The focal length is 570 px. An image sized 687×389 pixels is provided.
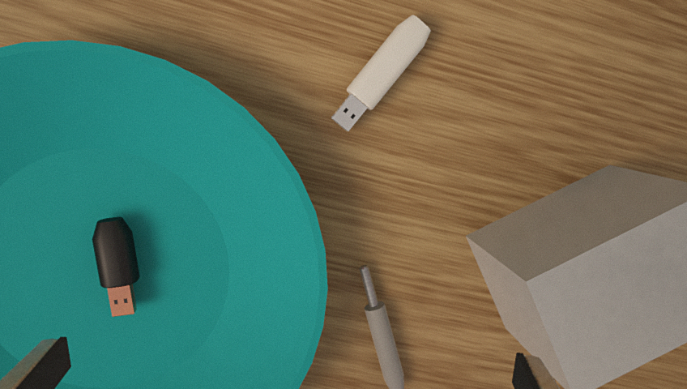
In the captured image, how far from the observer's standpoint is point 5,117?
196 mm

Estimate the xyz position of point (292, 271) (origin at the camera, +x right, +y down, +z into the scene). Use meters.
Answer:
(-0.019, 0.029, 0.213)

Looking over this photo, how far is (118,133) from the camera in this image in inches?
8.15

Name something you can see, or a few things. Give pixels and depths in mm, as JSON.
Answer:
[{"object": "plate", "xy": [181, 212], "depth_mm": 218}, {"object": "block", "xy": [592, 274], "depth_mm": 184}, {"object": "plug", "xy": [117, 263], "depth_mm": 206}]

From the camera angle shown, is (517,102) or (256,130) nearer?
(256,130)

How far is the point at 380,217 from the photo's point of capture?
9.15 inches

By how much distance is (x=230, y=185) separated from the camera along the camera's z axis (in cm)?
21.3

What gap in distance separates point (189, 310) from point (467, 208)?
0.121m

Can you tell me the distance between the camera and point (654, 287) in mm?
187

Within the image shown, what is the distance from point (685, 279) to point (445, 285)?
0.291 feet

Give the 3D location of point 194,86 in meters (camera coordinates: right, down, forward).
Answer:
(-0.050, -0.036, 0.191)

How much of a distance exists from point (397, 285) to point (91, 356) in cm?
12.6

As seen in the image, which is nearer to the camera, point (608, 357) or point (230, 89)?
point (608, 357)

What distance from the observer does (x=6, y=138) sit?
7.90 inches

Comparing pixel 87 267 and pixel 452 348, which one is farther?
pixel 452 348

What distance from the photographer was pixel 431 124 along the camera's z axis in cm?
22.8

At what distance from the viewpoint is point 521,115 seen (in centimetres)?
23.2

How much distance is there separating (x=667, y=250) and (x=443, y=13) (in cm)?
11.7
